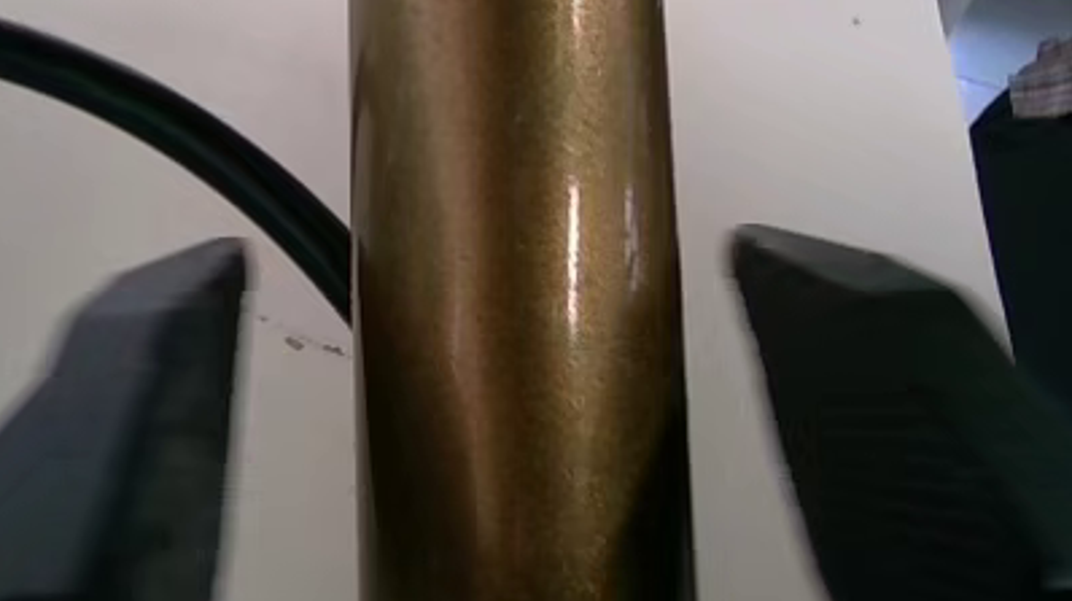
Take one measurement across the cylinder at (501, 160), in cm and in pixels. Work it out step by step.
True span ≈ 2.7 cm
Opposite edges: (354, 165), (669, 156)
Span in pixels = √((669 - 354)² + (165 - 156)²) = 315 px
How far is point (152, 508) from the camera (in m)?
0.07
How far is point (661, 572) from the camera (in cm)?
7.9
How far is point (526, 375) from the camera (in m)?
0.08
